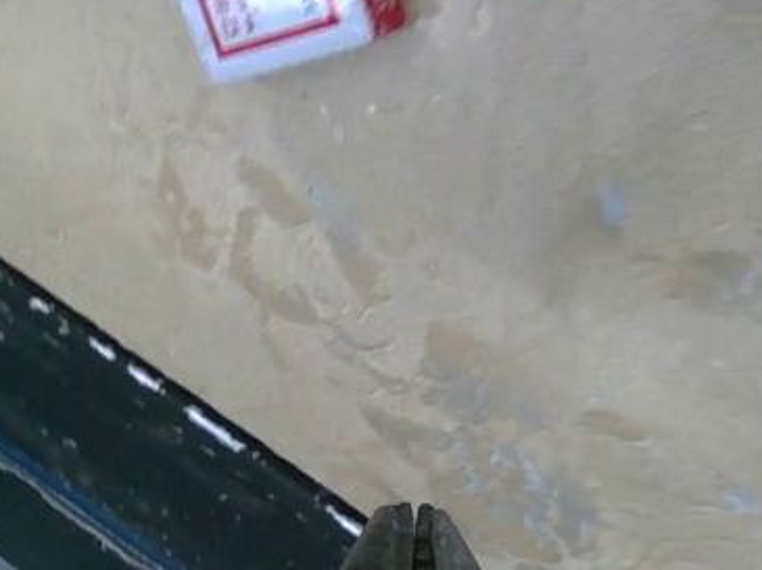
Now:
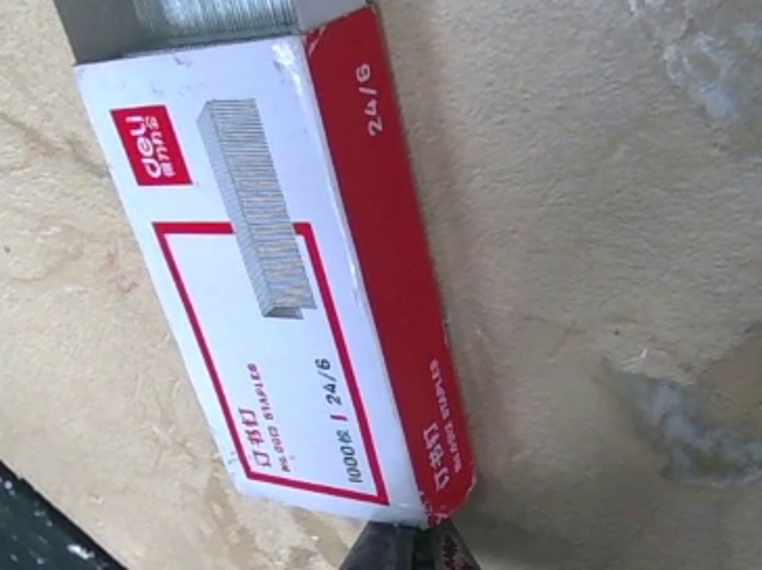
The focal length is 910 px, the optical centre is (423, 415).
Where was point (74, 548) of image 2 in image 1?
[34, 302]
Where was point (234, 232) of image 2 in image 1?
out of view
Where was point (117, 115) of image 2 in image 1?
out of view
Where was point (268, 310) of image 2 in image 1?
out of view
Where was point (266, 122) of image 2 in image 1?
out of view
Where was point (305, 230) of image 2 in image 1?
out of view
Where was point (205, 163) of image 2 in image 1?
out of view
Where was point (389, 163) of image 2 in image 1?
out of view
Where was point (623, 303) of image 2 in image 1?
out of view
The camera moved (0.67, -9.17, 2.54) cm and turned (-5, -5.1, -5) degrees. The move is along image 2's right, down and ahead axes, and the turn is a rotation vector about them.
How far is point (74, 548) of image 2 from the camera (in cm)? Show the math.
In image 1: (34, 302)
Lens distortion: small
Corrected for the turn = (34, 302) rotated by (5, 5.1, 5) degrees = (136, 196)
Shift in y = 196 - 548 = -352 px
Pixels from centre = 196 - 415 = -219 px
Depth = (focal length * move down - pixels from centre * move ahead) / shift = (910 * (-9.17) - (-219) * 2.54) / (-352) = (-8344.7 - (-556.26)) / (-352) = -7788.44 / (-352) = 22.1 cm
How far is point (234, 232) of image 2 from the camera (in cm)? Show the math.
In image 1: out of view, so can't triangulate
Estimated depth ~ 11.3 cm
